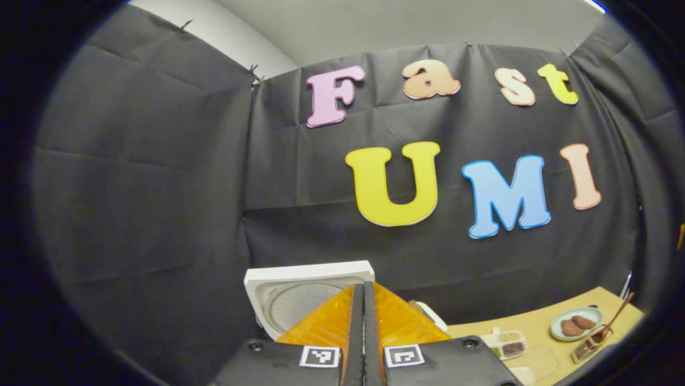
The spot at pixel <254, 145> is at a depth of 101.6 cm.
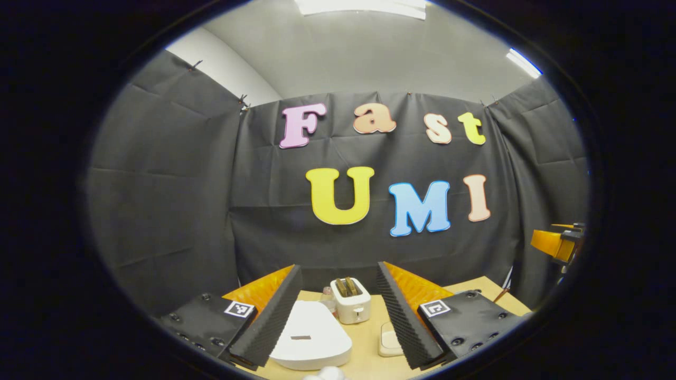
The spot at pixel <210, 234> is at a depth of 71.8 cm.
